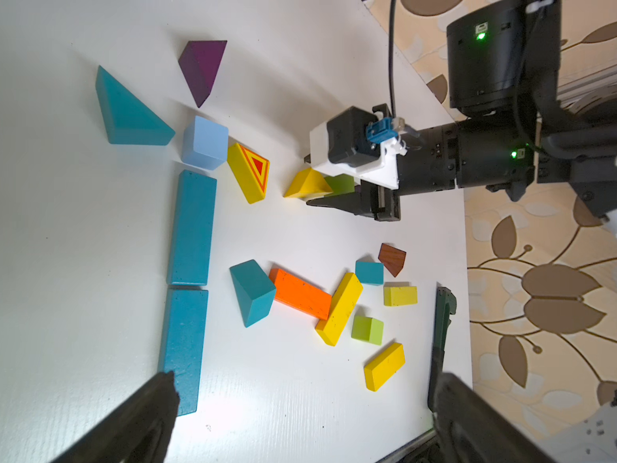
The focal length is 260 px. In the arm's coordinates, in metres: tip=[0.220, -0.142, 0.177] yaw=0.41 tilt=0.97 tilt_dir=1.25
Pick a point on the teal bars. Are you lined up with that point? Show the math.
Teal bars: at (192, 230)
Spot straight below the gripper: (169, 337)
Error right in the picture ≈ 0.010 m
Error up in the picture ≈ 0.078 m
Picture right, in the arm's axes = (cos(yaw), sin(yaw)) = (cos(0.41), sin(0.41)) = (0.917, 0.399)
Picture up, in the arm's axes = (-sin(yaw), cos(yaw)) = (-0.399, 0.917)
Move = error right × picture right + error up × picture up = 0.010 × (0.917, 0.399) + 0.078 × (-0.399, 0.917) = (-0.022, 0.076) m
New position = tip + move = (0.220, -0.142) + (-0.022, 0.076) = (0.198, -0.066) m
Length of the move = √((-0.022)² + 0.076²) = 0.079 m
Lined up (within 0.02 m)? 0.079 ≥ 0.02, so no
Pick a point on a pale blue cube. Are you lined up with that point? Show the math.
Pale blue cube: at (204, 142)
Spot straight below the gripper: (169, 337)
Error right in the picture ≈ 0.008 m
Error up in the picture ≈ 0.146 m
Picture right, in the arm's axes = (cos(yaw), sin(yaw)) = (cos(0.41), sin(0.41)) = (0.917, 0.399)
Picture up, in the arm's axes = (-sin(yaw), cos(yaw)) = (-0.399, 0.917)
Move = error right × picture right + error up × picture up = 0.008 × (0.917, 0.399) + 0.146 × (-0.399, 0.917) = (-0.051, 0.137) m
New position = tip + move = (0.220, -0.142) + (-0.051, 0.137) = (0.169, -0.005) m
Length of the move = √((-0.051)² + 0.137²) = 0.146 m
Lined up (within 0.02 m)? 0.146 ≥ 0.02, so no
